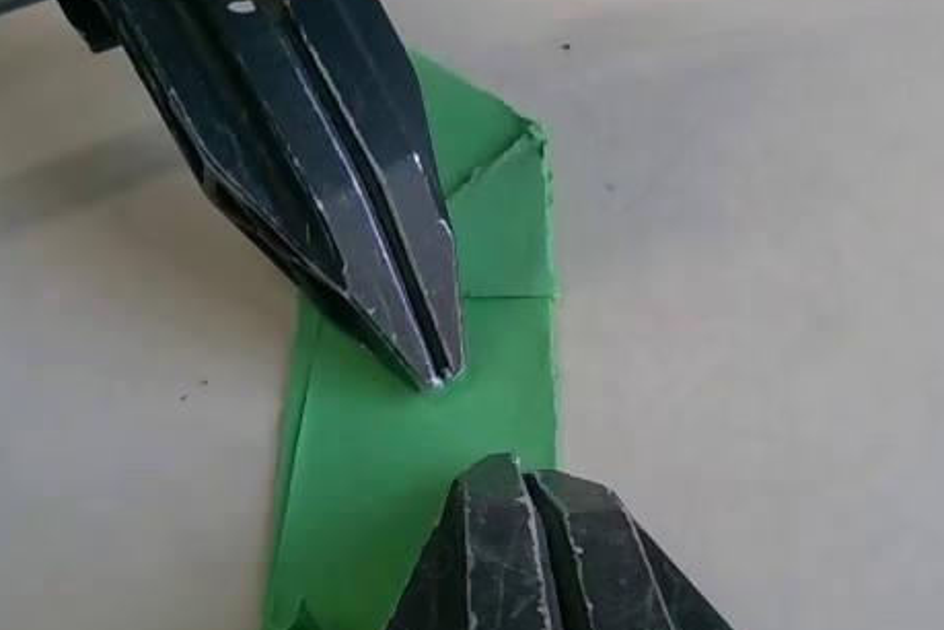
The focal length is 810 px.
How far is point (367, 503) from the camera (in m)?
0.108
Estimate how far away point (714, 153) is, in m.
0.134
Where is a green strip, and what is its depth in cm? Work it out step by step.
Position in the image: (356, 462)
Edges: (281, 430), (555, 460)
Size in pixels = √((555 − 281)² + (460 − 430)²) = 276 px
Physical size ≈ 3.9 cm
Distance from the camera = focal length × physical size / size in pixels = 810 × 3.9 / 276 = 11.4 cm
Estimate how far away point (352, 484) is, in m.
0.109
